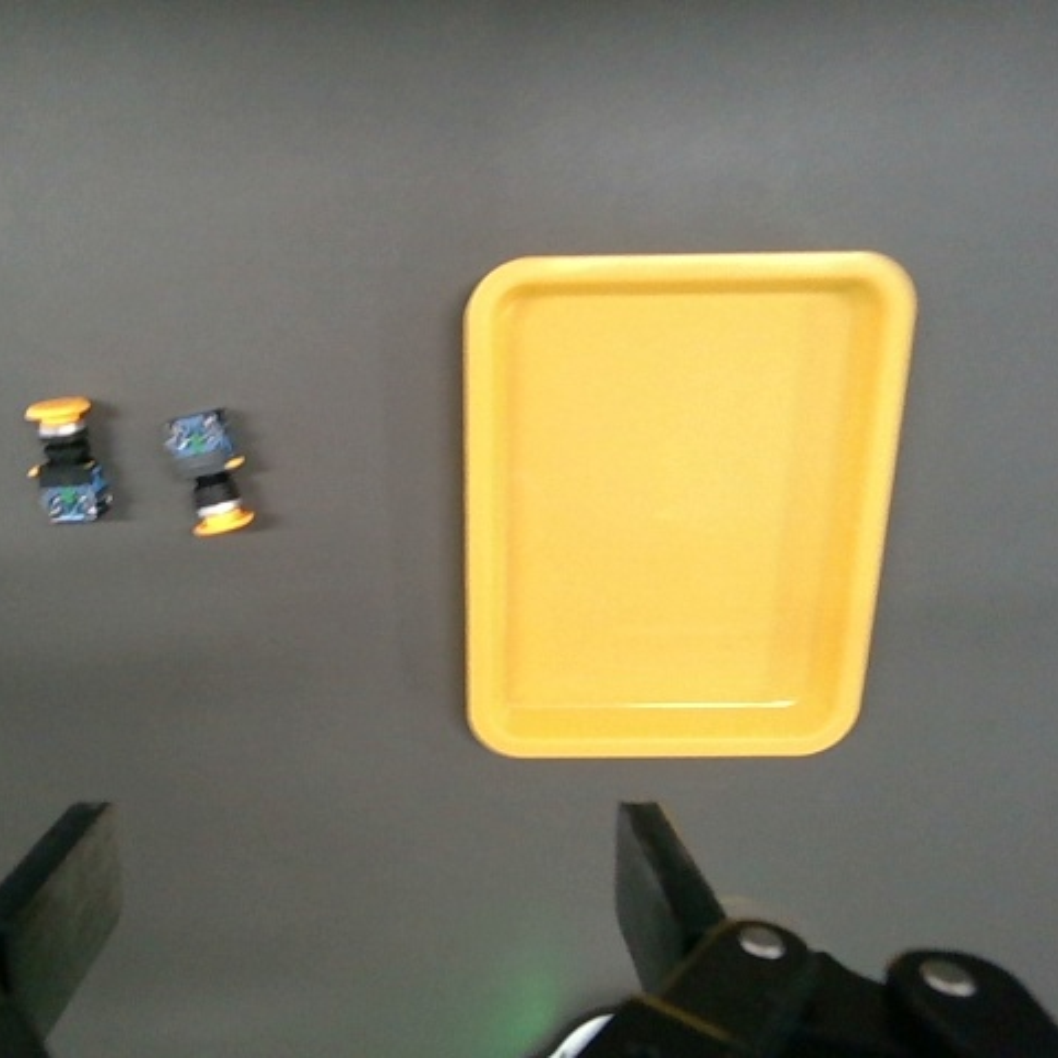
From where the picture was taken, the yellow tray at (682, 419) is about 0.553 m away.
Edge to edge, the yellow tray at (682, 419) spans 0.267 m.
